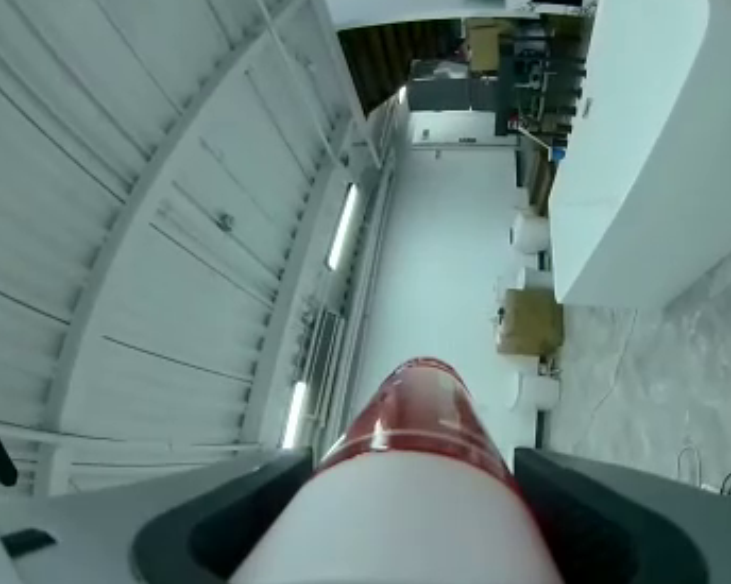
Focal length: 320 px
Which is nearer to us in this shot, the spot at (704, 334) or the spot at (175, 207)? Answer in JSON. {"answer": "spot at (704, 334)"}
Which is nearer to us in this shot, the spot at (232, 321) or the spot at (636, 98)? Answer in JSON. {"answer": "spot at (636, 98)"}
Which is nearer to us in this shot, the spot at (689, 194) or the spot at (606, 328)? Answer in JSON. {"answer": "spot at (689, 194)"}
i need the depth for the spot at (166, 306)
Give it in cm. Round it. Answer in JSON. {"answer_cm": 197}
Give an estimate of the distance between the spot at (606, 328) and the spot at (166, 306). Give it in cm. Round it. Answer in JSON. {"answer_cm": 301}
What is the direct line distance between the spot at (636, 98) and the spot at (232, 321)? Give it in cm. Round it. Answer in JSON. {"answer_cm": 280}
